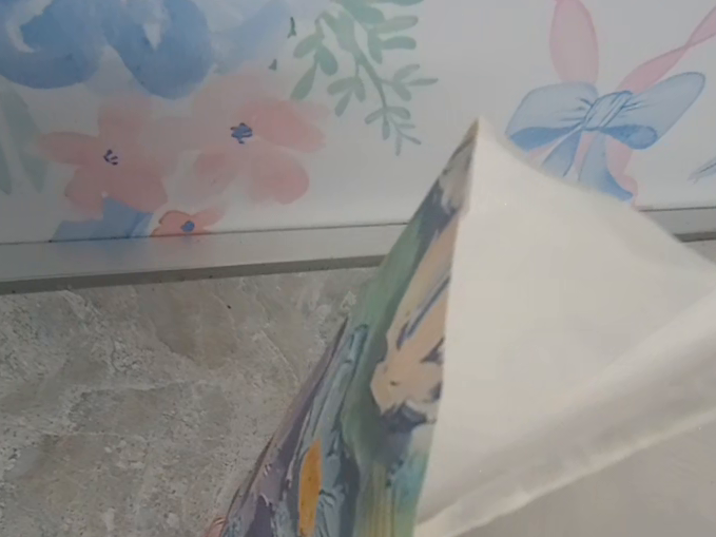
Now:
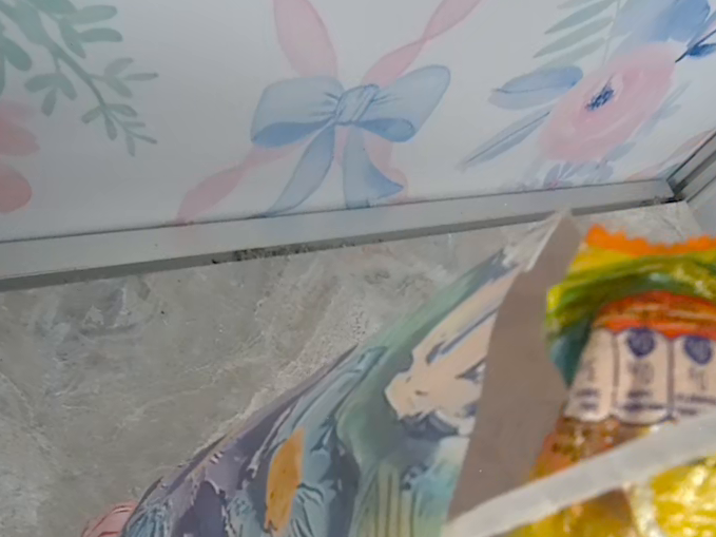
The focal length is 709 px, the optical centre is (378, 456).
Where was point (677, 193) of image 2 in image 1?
out of view
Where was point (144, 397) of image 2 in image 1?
hidden
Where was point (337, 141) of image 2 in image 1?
[580, 147]
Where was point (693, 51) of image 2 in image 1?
out of view
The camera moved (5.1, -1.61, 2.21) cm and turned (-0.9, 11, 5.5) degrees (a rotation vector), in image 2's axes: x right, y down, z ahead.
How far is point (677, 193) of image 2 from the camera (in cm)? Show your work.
Same point in image 1: out of view, so can't triangulate
Depth by eye ≈ 80.2 cm
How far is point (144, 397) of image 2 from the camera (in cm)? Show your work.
Same point in image 1: hidden, so can't triangulate
Depth by eye ≈ 39.1 cm
